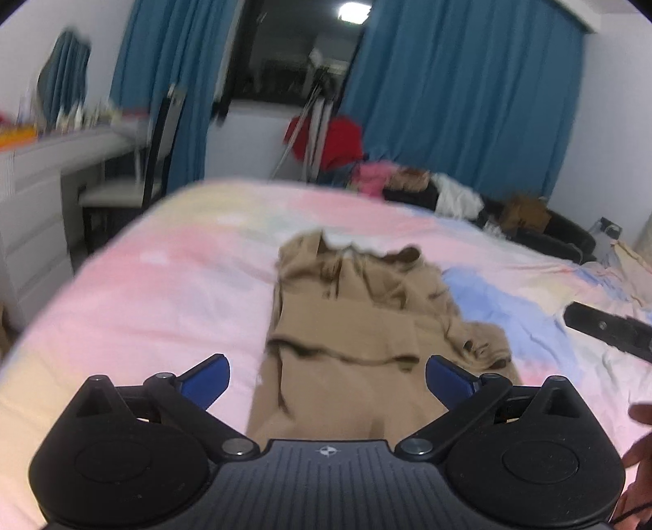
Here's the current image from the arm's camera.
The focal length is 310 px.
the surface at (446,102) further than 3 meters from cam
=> nope
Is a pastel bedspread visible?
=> yep
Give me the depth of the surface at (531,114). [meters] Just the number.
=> 1.58
